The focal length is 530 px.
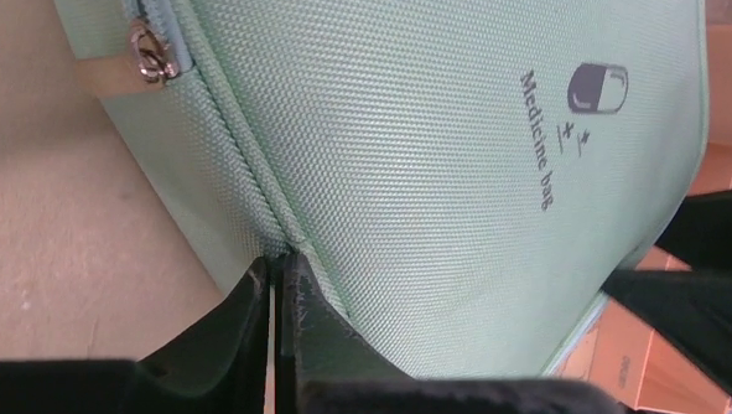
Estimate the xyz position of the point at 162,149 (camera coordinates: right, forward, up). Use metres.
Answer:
(-0.059, 0.149, 0.017)

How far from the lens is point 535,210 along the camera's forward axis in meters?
0.191

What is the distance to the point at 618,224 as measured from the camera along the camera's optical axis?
9.51 inches

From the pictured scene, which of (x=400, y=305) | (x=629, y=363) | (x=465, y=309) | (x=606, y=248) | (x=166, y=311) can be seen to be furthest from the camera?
(x=629, y=363)

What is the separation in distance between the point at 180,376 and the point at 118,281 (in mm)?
149

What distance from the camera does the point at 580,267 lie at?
0.229 metres

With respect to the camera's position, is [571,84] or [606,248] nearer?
[571,84]

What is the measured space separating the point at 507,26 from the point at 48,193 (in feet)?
0.528

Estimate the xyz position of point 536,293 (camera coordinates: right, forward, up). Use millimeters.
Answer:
(64, 213, -33)

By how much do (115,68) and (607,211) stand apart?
0.637ft

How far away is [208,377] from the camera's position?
71 mm

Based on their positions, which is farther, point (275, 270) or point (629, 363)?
point (629, 363)

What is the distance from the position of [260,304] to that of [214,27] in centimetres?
6.0

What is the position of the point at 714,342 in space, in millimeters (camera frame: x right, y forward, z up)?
(152, 253, -59)

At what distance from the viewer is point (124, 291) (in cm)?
20.4

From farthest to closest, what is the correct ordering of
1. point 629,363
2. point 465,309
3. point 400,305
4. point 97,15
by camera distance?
point 629,363
point 465,309
point 400,305
point 97,15

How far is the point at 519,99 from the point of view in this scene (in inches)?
6.69

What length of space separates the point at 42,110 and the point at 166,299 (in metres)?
0.091

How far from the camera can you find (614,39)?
199mm

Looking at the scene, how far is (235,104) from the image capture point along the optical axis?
4.70 inches

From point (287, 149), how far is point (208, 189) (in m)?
0.028

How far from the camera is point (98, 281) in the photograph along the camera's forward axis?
0.643 ft

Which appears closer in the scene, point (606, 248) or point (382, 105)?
point (382, 105)
